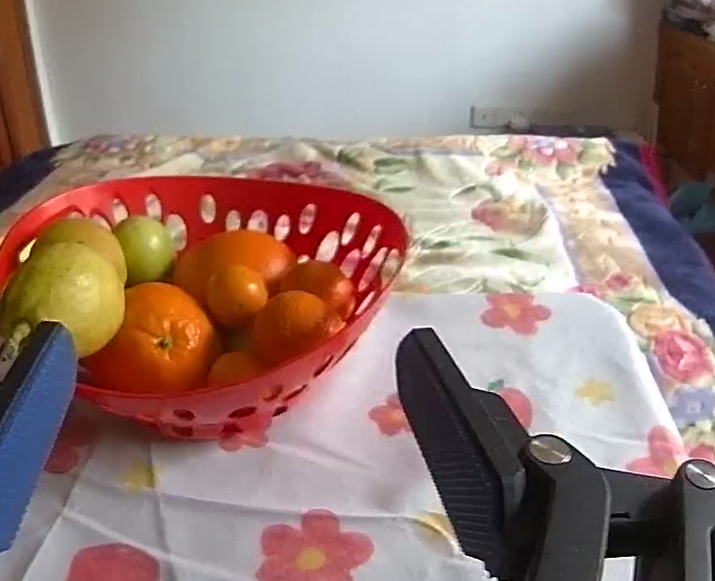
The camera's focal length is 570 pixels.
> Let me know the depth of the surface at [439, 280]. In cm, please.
94
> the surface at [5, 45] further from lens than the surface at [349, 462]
Yes.
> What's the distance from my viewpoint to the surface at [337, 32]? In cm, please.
192
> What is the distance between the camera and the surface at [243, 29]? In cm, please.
192
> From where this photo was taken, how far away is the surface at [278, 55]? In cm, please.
198
